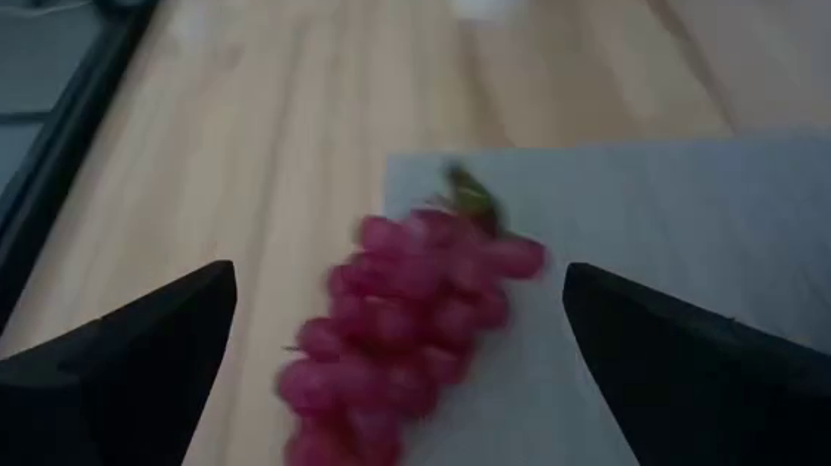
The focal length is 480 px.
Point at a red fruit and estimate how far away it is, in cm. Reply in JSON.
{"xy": [306, 385], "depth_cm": 17.7}
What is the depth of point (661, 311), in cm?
8.0
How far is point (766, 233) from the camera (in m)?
0.222
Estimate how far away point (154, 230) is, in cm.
27.3
